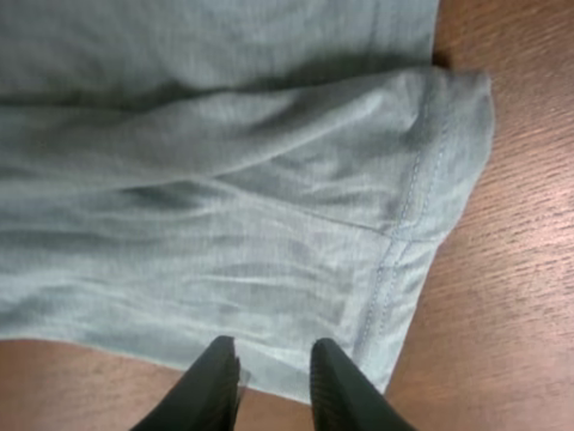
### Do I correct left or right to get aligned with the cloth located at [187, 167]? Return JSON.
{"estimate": "left"}

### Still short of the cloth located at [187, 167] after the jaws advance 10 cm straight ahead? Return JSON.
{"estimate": false}

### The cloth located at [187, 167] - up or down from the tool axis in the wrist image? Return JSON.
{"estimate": "up"}

